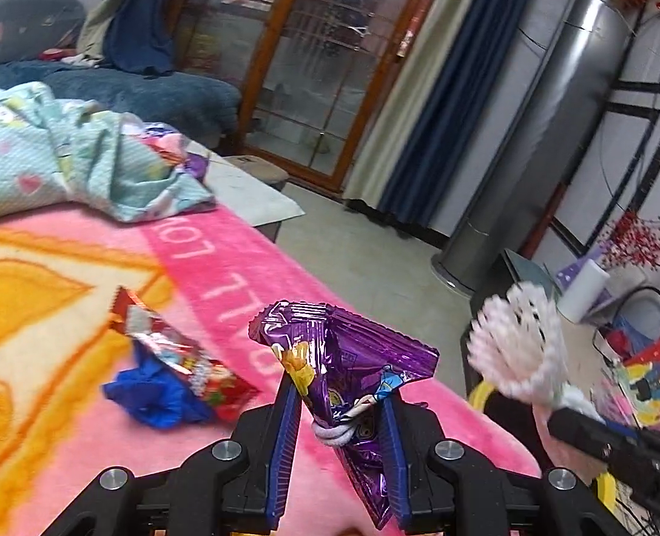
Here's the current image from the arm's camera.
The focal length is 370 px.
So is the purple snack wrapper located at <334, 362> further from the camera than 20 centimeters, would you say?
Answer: No
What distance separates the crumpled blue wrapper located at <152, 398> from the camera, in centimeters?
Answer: Around 19.6 centimeters.
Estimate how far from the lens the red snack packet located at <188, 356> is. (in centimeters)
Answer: 20.7 centimeters from the camera.
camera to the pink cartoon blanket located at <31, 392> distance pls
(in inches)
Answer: Close to 6.8 inches.
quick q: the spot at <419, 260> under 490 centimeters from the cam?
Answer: Yes
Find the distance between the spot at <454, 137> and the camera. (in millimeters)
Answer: Looks like 1905 millimeters.
